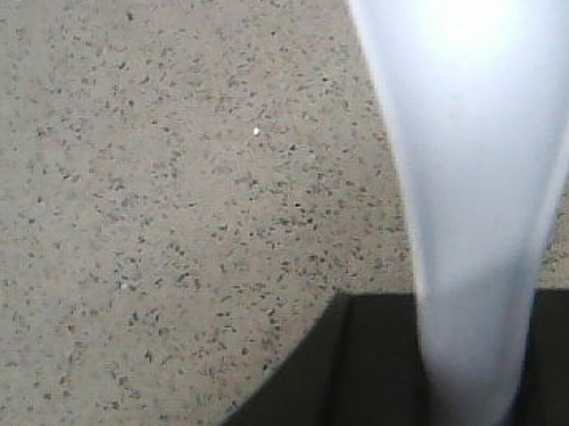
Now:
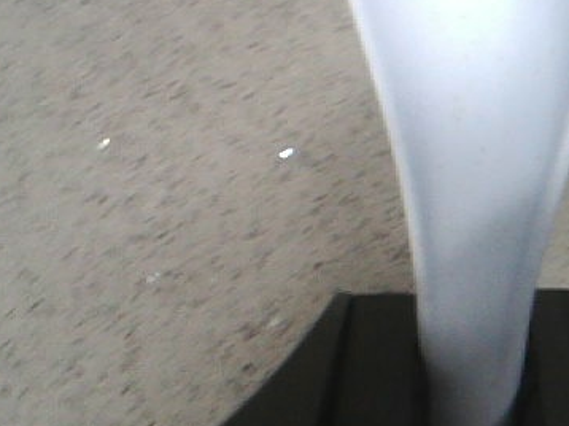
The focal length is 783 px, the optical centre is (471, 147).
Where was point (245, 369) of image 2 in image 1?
hidden
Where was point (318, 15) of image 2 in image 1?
hidden
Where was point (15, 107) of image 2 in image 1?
[174, 91]
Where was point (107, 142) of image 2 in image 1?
[259, 131]
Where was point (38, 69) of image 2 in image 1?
[199, 57]
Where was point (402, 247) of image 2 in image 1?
hidden
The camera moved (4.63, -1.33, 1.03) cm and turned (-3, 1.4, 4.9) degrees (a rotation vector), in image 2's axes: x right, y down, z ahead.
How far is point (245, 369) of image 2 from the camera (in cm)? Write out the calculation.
In image 1: hidden, so can't triangulate
Depth ≈ 28.7 cm
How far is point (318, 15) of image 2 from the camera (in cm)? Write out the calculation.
In image 1: hidden, so can't triangulate
Depth ≈ 31.5 cm
